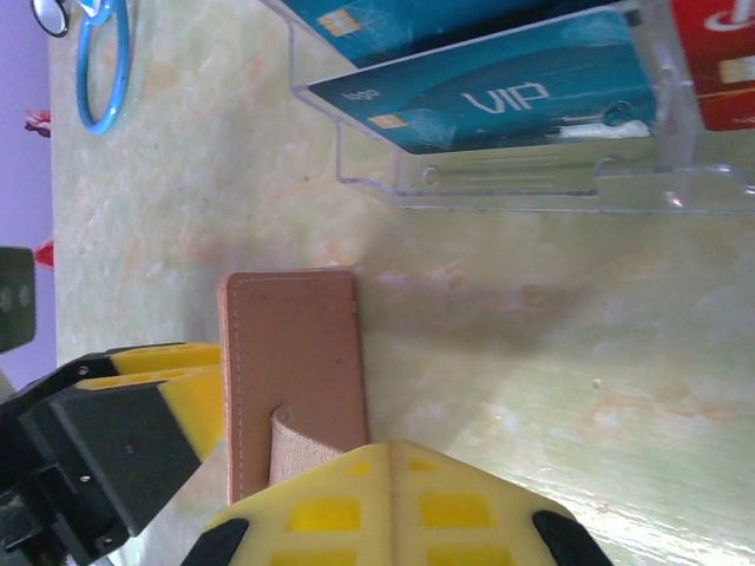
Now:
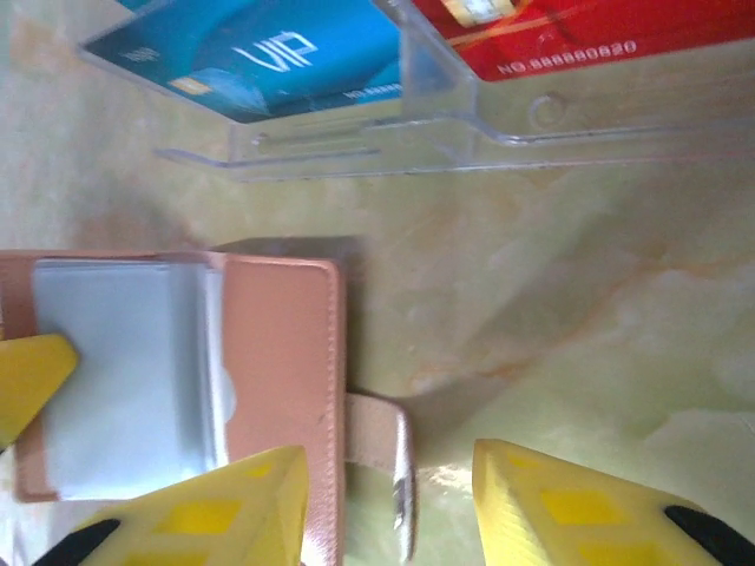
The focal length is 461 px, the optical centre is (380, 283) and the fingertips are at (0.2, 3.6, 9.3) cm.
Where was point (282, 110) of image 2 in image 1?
[466, 145]
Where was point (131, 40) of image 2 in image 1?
[361, 84]
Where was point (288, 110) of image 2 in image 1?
[472, 145]
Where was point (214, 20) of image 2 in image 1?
[459, 71]
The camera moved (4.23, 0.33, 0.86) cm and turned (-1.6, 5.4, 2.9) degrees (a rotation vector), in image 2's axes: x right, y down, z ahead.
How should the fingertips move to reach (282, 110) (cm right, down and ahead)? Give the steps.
Same point in image 1: (466, 145)
Lens distortion: small
With the camera's turn undone = (466, 145) rotated by (1.6, -5.4, -2.9) degrees = (415, 130)
Disparity in x = 415 - 282 = 133 px
Pixels from centre = 415 - 380 = 35 px
Depth = (focal length · move right - pixels from centre · move ahead) / disparity = (461 · 4.23 - 35 · 0.86) / 133 = (1950.03 - 30.1) / 133 = 1919.93 / 133 = 14.4 cm
Right of the camera = (x - centre x) · depth / focal length = (282 - 380) · 14.4 / 461 = -3.1 cm
Down from the camera = (y - centre y) · depth / focal length = (110 - 283) · 14.4 / 461 = -5.4 cm
Offset = (right, down, depth) - fingertips = (-3.1, -5.4, 14.4) - (0.2, 3.6, 9.3) = (-3.3, -9.0, 5.1) cm
Would closing now pinch that exact spot? no
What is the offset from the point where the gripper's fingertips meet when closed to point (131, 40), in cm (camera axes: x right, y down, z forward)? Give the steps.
Same point in image 1: (361, 84)
Lens distortion: small
With the camera's turn undone = (361, 84) rotated by (1.6, -5.4, -2.9) degrees = (306, 69)
Disparity in x = 306 - 131 = 175 px
Pixels from centre = 306 - 380 = -74 px
Depth = (focal length · move right - pixels from centre · move ahead) / disparity = (461 · 4.23 - (-74) · 0.86) / 175 = (1950.03 - (-63.64)) / 175 = 2013.67 / 175 = 11.5 cm
Right of the camera ≈ -6.3 cm
Down from the camera ≈ -6.2 cm
Offset = (right, down, depth) - fingertips = (-6.3, -6.2, 11.5) - (0.2, 3.6, 9.3) = (-6.5, -9.8, 2.2) cm
Would closing now pinch that exact spot? no
